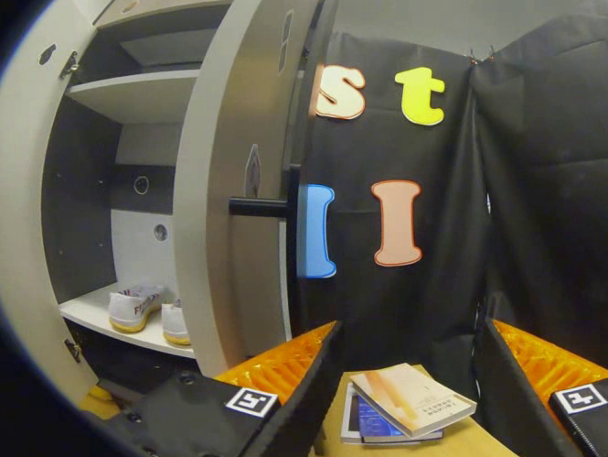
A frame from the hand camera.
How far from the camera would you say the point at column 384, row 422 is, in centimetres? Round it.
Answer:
51 cm
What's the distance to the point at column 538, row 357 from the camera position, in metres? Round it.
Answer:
0.08 m
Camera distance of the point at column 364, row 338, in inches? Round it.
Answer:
37 in
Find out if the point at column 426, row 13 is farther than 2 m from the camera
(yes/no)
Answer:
no
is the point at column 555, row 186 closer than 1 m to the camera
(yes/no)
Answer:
yes
